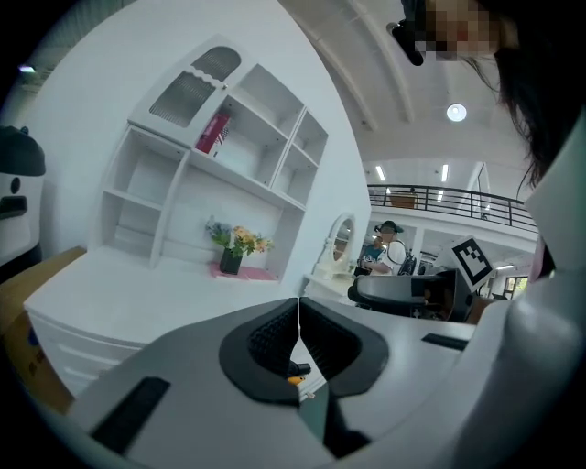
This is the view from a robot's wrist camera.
* **measured depth of the pink mat located at <247, 272>:** 820 mm
* **sensor-to-spot at pixel <296, 281> distance:** 1322 mm
* **the spot at pixel <336, 275> depth from viewpoint:** 1621 mm
* **depth to the spot at pixel <211, 292>:** 469 mm
